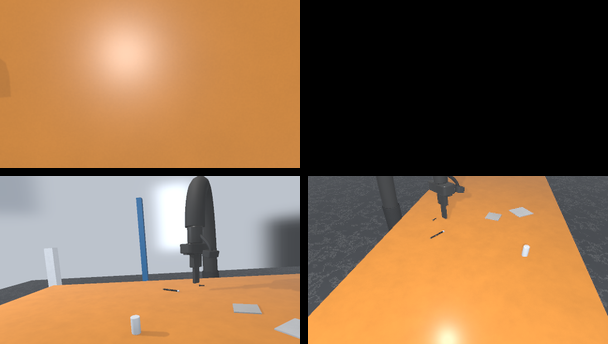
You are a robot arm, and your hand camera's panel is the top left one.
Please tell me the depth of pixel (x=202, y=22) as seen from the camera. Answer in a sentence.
Its depth is about 13.5 centimeters.
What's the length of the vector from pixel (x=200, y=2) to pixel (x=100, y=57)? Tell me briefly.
Looks like 3.9 centimeters.
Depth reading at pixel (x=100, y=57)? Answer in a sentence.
That's 13.3 centimeters.
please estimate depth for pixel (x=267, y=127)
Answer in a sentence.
It's 14.7 centimeters away.
